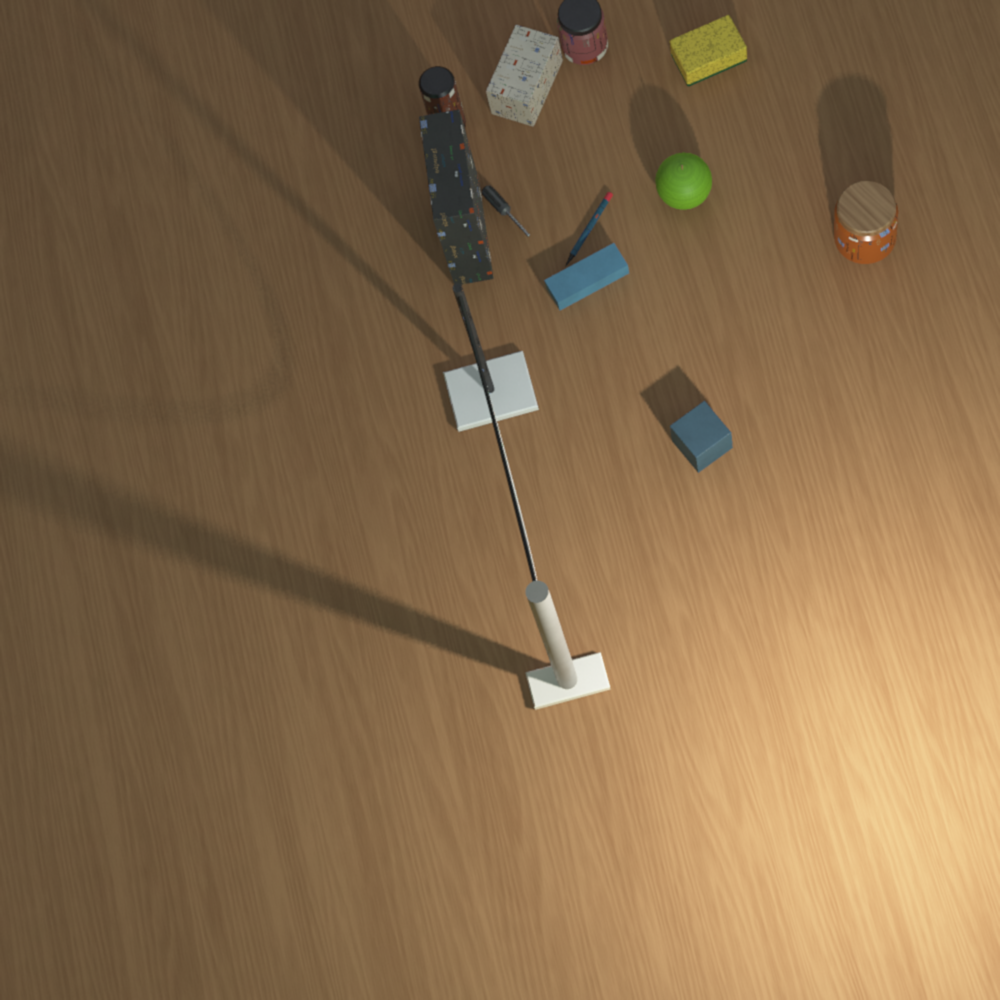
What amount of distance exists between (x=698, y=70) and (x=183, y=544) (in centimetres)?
102.3

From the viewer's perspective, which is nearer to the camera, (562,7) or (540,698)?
(540,698)

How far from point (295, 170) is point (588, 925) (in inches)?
47.90

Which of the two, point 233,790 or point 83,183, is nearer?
point 233,790

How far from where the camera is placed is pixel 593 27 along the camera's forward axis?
360.8 cm

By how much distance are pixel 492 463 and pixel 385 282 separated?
1.085 feet

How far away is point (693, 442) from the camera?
134.04 inches

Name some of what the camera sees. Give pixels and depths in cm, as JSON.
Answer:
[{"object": "pen", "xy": [589, 226], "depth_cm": 359.3}, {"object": "sponge", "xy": [708, 50], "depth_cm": 363.3}]

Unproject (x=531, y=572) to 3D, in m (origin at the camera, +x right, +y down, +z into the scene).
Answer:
(0.039, 0.089, 3.021)

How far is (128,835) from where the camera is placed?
11.067ft

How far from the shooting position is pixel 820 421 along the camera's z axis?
345.8 centimetres

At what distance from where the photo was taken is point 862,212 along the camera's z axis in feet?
11.315

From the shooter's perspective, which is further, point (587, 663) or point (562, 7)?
point (562, 7)

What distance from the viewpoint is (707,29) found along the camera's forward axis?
11.960 feet

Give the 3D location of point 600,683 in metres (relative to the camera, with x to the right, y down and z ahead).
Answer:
(0.136, 0.249, 3.351)

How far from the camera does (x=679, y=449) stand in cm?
346.3

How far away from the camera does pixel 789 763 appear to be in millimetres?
3297

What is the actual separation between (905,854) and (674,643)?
42.0 cm
